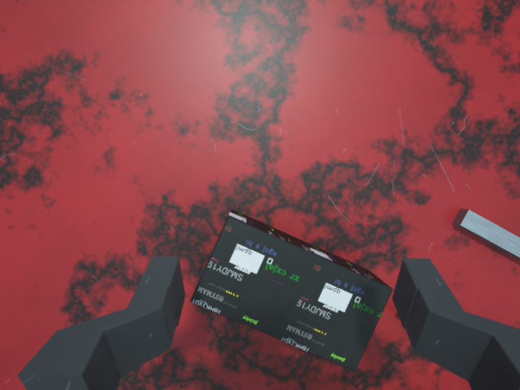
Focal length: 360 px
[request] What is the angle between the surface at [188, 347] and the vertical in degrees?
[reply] 90
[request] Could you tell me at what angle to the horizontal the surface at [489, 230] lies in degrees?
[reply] 0
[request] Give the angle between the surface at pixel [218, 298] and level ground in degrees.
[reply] 0
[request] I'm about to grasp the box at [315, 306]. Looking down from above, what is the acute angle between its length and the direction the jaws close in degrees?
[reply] 24
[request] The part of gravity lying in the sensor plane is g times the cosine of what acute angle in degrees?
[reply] 87
